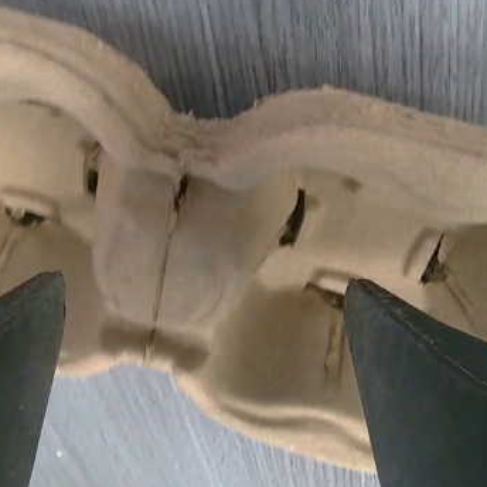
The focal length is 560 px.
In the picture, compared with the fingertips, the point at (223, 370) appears lower.
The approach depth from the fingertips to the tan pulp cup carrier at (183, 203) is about 0.8 cm.
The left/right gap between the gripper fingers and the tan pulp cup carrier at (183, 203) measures 0.4 cm to the left.
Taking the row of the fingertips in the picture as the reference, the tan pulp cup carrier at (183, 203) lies above it.
